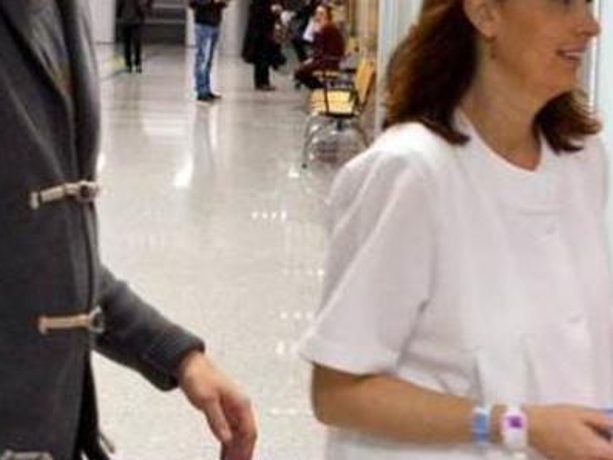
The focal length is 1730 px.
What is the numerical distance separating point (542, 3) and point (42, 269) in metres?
0.75

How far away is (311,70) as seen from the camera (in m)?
18.5

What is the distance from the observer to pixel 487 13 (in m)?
2.15

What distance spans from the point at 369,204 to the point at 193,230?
8.90m

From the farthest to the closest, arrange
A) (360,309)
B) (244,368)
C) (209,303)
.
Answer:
1. (209,303)
2. (244,368)
3. (360,309)

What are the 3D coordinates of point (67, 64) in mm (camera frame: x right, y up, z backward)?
(-259, 181, -1926)

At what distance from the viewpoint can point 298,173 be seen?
1464cm

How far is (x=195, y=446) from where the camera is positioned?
19.6 feet

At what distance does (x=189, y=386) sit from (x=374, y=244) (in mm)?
282

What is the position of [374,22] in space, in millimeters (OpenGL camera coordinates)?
(871, 2658, -22203)

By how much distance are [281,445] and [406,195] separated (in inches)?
161

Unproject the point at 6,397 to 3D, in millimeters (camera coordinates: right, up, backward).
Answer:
(-287, -162, -1714)

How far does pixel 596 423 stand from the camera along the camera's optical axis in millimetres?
1997

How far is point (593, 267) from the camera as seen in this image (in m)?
2.13

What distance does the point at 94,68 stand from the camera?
1931 mm

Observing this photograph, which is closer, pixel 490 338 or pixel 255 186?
pixel 490 338

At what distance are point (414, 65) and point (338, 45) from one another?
16.1 m

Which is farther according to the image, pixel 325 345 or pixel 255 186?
pixel 255 186

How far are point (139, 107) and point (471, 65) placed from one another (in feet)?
65.6

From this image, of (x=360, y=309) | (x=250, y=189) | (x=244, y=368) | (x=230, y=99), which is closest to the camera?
(x=360, y=309)

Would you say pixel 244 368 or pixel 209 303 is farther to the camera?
pixel 209 303

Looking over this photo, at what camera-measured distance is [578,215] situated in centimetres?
215

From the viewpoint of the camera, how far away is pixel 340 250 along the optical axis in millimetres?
2127
